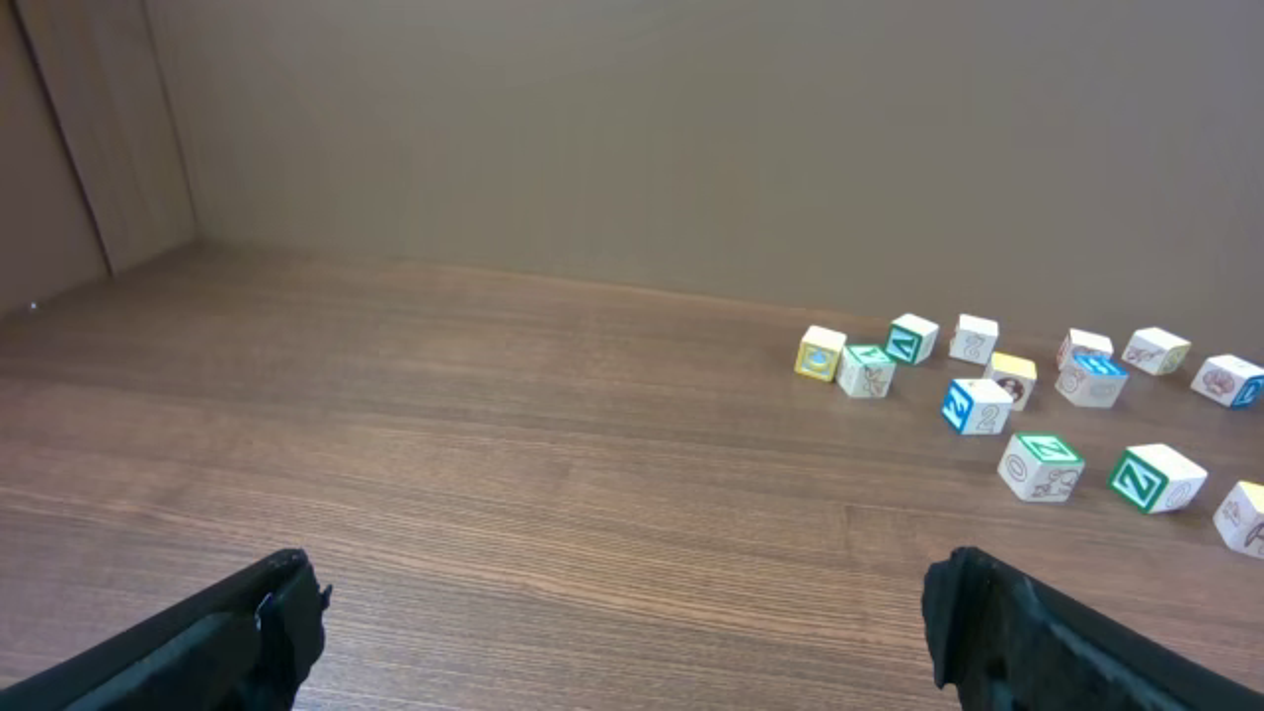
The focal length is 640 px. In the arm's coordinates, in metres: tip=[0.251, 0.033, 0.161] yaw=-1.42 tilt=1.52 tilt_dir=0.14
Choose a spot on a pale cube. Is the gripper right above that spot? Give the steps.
Pale cube: pixel (1041, 465)
Going straight down, the gripper lands: below the picture
Gap right in the picture: about 0.260 m
Gap up in the picture: about 0.237 m
Picture right, in the arm's axes = (cos(yaw), sin(yaw)) = (cos(-1.42), sin(-1.42)) = (0.150, -0.989)
Picture up, in the arm's axes = (-sin(yaw), cos(yaw)) = (0.989, 0.150)
Move = gap right * picture right + gap up * picture up = 0.260 * (0.150, -0.989) + 0.237 * (0.989, 0.150) = (0.273, -0.222) m
New position = tip + move = (0.251, 0.033) + (0.273, -0.222) = (0.524, -0.189) m
Distance to move = sqrt(0.273^2 + (-0.222)^2) = 0.352 m
Lined up (within 0.02 m)? 0.352 >= 0.02, so no
